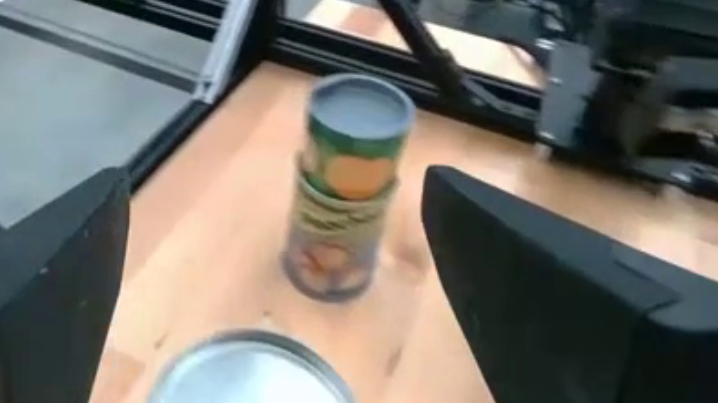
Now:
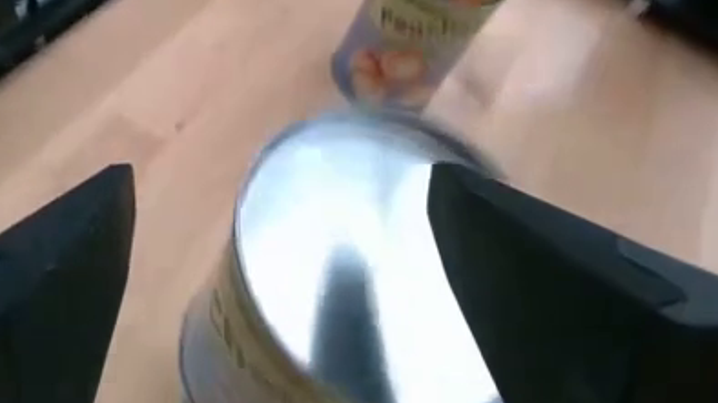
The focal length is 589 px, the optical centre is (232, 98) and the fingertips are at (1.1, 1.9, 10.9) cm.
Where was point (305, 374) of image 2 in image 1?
out of view
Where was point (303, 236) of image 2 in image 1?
out of view
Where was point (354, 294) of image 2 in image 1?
out of view
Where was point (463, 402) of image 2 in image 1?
out of view
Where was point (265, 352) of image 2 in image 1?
out of view
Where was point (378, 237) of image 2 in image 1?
out of view
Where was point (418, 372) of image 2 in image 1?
out of view
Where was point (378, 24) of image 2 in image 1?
[303, 227]
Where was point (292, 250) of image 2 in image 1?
out of view
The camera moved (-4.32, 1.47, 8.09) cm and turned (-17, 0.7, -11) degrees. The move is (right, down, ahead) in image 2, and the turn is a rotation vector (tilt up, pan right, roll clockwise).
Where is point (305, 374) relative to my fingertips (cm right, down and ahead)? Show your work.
Match in image 1: out of view, so can't triangulate
Depth ~ 9.9 cm
Right of the camera = (x - centre x) * depth / focal length = (305 - 232) * 9.9 / 589 = 1.2 cm
Down from the camera = (y - centre y) * depth / focal length = (374 - 98) * 9.9 / 589 = 4.6 cm
Offset = (right, down, depth) - fingertips = (1.2, 4.6, 9.9) - (1.1, 1.9, 10.9) = (0.1, 2.7, -1.0) cm
If I closed now, would that point be between the fingertips? no
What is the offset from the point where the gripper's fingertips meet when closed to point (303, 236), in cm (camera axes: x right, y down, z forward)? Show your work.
Match in image 1: out of view, so can't triangulate
Depth ~ 11.3 cm
Right of the camera = (x - centre x) * depth / focal length = (303 - 232) * 11.3 / 589 = 1.4 cm
Down from the camera = (y - centre y) * depth / focal length = (236 - 98) * 11.3 / 589 = 2.6 cm
Offset = (right, down, depth) - fingertips = (1.4, 2.6, 11.3) - (1.1, 1.9, 10.9) = (0.3, 0.7, 0.4) cm
If I closed now, would that point be between the fingertips? yes
